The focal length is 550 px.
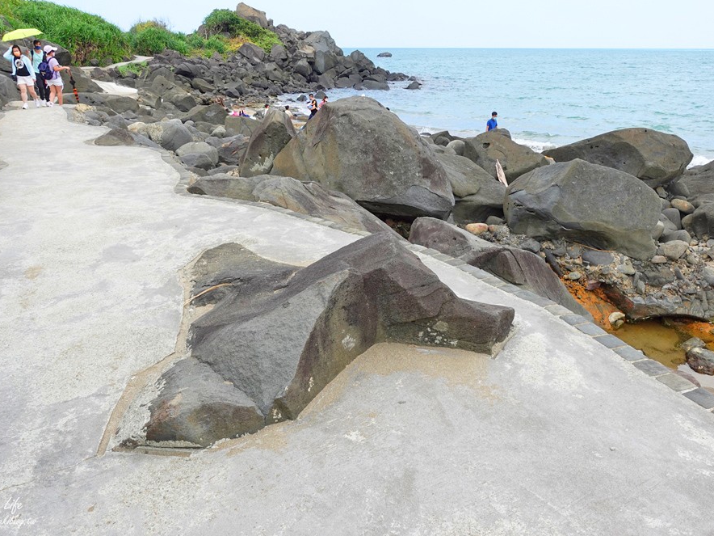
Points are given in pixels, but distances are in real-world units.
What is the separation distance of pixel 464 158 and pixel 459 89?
126 feet

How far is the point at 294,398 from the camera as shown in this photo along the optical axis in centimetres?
319

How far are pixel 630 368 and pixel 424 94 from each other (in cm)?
4173

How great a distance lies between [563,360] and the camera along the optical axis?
12.9ft

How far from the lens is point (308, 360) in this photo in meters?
3.30

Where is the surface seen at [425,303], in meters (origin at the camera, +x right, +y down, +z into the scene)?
(0.48, 0.25, 3.83)

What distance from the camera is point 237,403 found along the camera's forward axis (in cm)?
307

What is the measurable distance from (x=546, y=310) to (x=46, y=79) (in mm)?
14961

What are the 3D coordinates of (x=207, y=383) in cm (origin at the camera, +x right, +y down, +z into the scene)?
(-86, 67, 319)

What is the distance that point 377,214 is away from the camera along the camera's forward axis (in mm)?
9198

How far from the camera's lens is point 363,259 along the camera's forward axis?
12.8 ft

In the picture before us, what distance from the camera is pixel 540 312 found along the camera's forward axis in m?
4.64

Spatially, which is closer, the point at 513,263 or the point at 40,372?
the point at 40,372

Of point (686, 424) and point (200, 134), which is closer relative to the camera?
point (686, 424)

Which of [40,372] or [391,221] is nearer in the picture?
[40,372]

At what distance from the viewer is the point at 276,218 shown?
6614mm

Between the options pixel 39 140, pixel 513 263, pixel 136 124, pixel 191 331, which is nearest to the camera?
pixel 191 331

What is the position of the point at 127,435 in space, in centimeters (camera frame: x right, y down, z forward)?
(-125, 91, 301)

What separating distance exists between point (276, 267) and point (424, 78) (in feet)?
184

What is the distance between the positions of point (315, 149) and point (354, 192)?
108 cm

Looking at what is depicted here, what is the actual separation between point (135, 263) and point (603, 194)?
281 inches

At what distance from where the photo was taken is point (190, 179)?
8.31m

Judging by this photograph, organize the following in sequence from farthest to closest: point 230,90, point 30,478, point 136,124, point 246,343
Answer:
point 230,90
point 136,124
point 246,343
point 30,478
